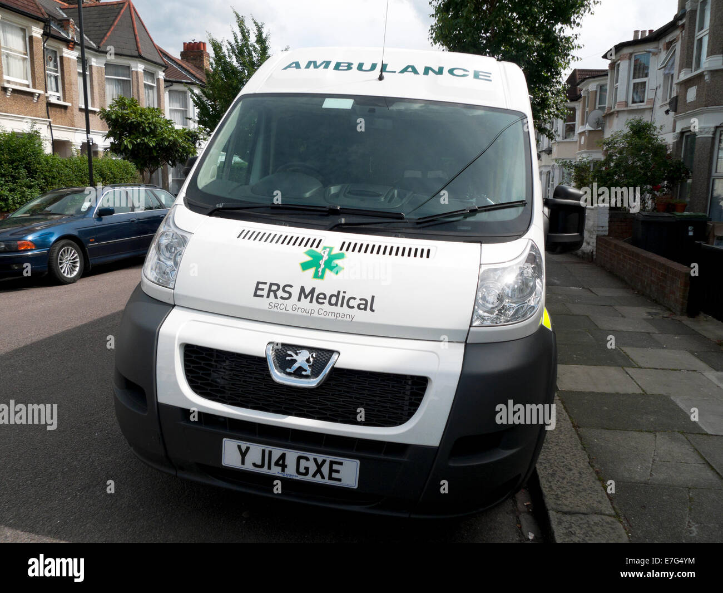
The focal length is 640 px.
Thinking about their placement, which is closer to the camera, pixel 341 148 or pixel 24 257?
pixel 341 148

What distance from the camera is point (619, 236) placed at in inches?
532

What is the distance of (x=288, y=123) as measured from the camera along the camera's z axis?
3.89 metres

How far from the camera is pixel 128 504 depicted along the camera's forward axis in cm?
328

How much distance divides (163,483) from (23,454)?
0.99 metres

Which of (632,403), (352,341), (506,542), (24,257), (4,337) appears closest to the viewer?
(352,341)

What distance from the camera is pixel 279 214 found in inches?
128

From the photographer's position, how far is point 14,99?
74.8 feet

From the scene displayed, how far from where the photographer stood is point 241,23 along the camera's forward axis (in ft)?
94.0

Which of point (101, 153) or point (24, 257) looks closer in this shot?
point (24, 257)

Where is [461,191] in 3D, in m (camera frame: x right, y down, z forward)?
(0.53, -0.56, 3.44)

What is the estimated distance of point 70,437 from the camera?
4.09 metres

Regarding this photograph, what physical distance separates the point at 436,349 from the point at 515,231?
0.85m

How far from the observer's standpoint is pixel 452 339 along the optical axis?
8.88 ft

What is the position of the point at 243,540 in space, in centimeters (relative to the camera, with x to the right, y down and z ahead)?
(-55, 115, 302)

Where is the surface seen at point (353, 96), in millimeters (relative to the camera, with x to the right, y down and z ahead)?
(-49, -1218, 3918)

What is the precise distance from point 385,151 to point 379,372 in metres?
1.56

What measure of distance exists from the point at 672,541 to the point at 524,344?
4.08 ft

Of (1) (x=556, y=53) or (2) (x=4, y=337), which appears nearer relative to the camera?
(2) (x=4, y=337)

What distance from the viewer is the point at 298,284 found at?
2.82 metres

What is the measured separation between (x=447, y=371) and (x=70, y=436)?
107 inches

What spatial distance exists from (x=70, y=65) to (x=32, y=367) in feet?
83.1

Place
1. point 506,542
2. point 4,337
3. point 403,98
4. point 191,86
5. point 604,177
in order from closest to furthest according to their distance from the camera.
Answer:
point 506,542
point 403,98
point 4,337
point 604,177
point 191,86
